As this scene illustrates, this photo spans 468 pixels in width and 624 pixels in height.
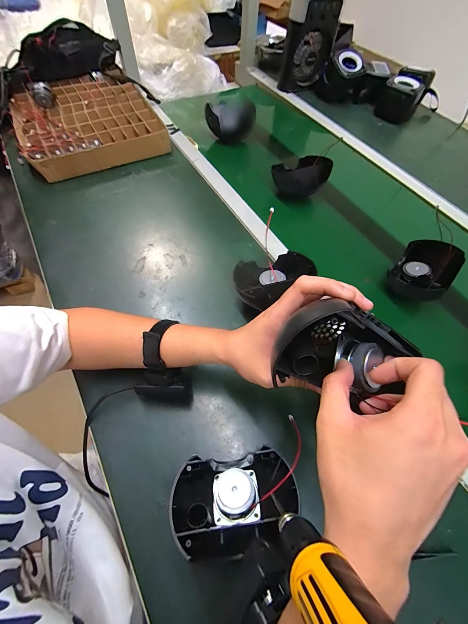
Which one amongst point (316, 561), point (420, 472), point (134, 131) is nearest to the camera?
point (316, 561)

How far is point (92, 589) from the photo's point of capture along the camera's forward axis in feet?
0.911

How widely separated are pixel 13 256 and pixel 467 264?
170.5cm

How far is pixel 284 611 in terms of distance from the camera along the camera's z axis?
0.644ft

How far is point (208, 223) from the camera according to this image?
57.3 cm

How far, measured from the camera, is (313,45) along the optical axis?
2.658 feet

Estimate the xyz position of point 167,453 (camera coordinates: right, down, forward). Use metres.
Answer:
(-0.089, 0.188, 0.352)

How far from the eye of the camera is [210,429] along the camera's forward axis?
0.368m

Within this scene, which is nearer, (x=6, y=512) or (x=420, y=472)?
(x=420, y=472)

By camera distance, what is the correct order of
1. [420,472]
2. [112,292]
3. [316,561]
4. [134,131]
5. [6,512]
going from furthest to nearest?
[134,131], [112,292], [6,512], [420,472], [316,561]

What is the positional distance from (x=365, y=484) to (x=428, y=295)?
1.301 ft

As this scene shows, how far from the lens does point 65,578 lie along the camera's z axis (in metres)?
0.255

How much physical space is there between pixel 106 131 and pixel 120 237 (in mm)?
297

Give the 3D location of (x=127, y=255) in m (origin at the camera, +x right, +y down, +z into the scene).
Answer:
(-0.209, -0.111, 0.517)

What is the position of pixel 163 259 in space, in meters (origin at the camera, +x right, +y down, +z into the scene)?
(-0.137, -0.103, 0.514)

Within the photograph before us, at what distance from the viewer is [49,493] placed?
0.855ft

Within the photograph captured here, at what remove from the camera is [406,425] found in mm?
162

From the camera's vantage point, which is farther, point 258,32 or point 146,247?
point 258,32

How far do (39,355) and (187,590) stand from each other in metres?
0.310

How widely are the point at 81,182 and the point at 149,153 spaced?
179mm

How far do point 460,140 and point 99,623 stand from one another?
1386mm

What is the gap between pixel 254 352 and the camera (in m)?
0.269

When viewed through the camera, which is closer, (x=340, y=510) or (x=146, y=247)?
(x=340, y=510)
